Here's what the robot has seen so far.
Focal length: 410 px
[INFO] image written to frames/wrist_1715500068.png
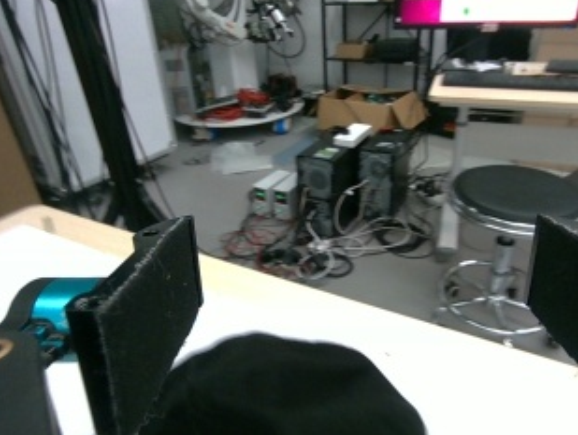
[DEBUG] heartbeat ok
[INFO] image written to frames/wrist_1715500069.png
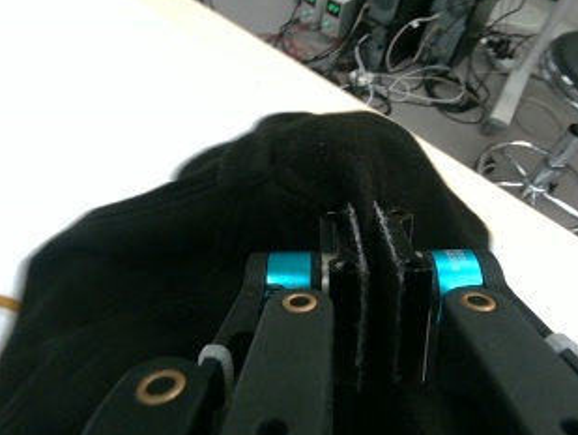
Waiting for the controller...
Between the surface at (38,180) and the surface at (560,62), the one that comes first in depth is the surface at (38,180).
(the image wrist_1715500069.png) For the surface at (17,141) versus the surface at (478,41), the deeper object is the surface at (478,41).
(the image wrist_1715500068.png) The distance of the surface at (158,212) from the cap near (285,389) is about 1.42 m.
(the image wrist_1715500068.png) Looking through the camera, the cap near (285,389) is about 0.24 m away.
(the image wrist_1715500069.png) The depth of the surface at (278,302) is 0.07 m.
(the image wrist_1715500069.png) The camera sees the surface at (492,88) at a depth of 1.51 m.
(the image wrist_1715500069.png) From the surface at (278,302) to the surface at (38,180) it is 0.25 m.
